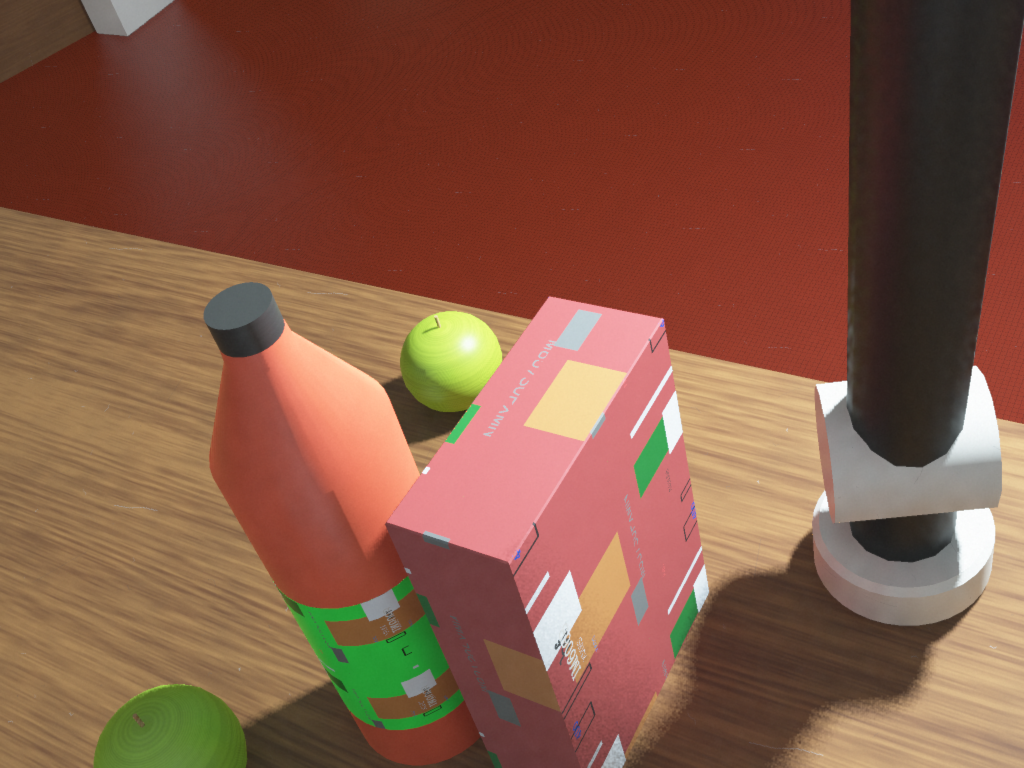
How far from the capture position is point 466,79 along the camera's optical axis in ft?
8.651

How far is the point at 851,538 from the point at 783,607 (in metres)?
0.058

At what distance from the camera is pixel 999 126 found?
434 millimetres

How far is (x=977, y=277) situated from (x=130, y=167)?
2462mm

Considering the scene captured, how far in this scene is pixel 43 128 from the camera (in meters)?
2.911

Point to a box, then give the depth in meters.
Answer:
(561, 540), 0.517 meters

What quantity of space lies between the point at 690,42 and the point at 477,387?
1.902 meters

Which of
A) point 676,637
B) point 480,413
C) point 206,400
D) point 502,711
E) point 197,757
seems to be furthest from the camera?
point 206,400

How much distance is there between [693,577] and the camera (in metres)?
0.684

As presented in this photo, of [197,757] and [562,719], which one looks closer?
[562,719]

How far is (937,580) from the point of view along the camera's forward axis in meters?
0.648

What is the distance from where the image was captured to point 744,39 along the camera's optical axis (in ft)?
8.221

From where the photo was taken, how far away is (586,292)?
6.633ft

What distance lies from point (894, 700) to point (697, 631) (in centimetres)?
11.6

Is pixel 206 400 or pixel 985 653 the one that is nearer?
pixel 985 653

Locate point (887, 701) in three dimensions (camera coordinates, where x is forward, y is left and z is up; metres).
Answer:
(0.642, -0.204, -0.172)

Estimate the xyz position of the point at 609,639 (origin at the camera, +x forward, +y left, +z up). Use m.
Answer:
(0.590, -0.049, -0.127)

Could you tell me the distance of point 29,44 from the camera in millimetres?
3170
